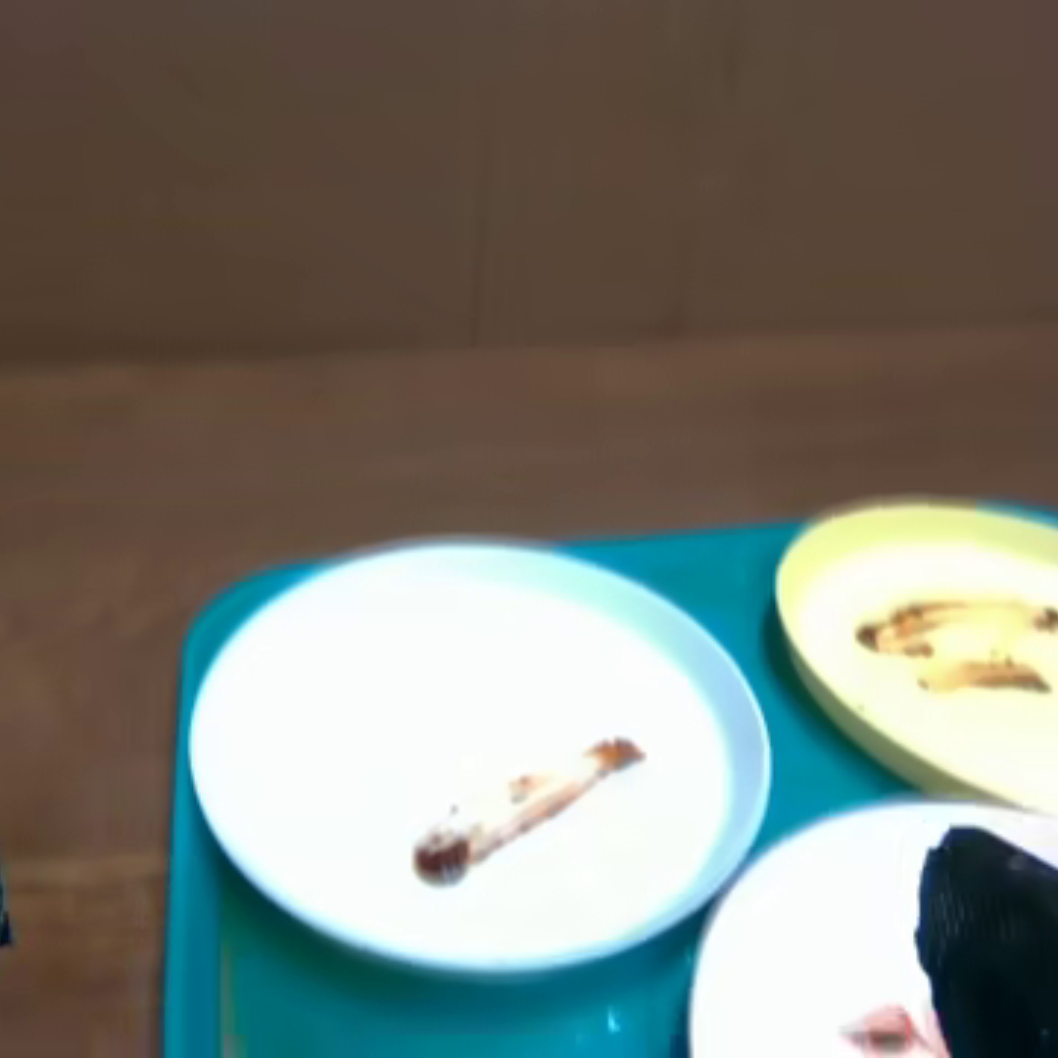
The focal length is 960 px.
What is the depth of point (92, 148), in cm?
52.0
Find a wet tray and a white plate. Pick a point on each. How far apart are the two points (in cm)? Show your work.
Wet tray: at (271, 997), depth ≈ 25.0 cm
White plate: at (448, 662), depth ≈ 35.8 cm
Offset in the image plane ≈ 8.6 cm
Depth offset = 35.8 − 25.0 = 10.8 cm
Distance = √(offset in the image plane² + depth offset²) = √(8.6² + 10.8²) = 13.8 cm
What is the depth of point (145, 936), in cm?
26.7
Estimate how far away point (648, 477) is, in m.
0.491
